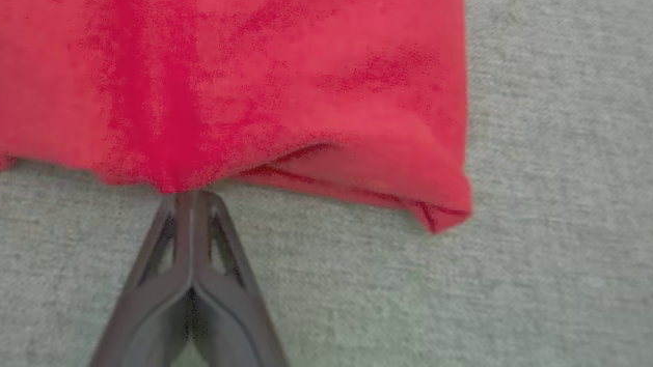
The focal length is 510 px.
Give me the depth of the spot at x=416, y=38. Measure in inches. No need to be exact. Around 4 inches
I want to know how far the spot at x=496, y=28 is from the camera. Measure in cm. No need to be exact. Around 14 centimetres
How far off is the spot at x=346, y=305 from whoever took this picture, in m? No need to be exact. Around 0.10 metres
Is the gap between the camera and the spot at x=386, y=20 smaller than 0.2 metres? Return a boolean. True
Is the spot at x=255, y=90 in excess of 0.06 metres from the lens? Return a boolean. True
